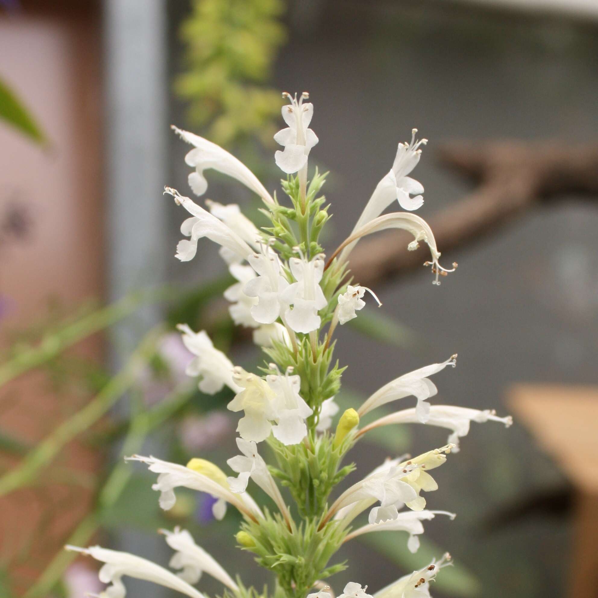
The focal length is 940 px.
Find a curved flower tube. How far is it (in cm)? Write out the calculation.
Position in the image: (441, 420)
Endpoints: (355, 435), (512, 418)
Span in the image = √((512 − 355)² + (435 − 418)²) = 158 px
Physical span ≈ 2.8 cm
Depth = focal length × physical span / span in the image = 940 × 2.8 / 158 = 16.7 cm
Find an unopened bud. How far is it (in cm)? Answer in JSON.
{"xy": [345, 426], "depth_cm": 16.7}
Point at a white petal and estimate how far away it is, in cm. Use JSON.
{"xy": [303, 316], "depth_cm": 14.8}
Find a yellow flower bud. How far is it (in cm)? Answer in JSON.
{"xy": [209, 470], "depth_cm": 17.4}
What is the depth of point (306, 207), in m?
0.161
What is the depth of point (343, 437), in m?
0.169
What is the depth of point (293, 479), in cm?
16.8
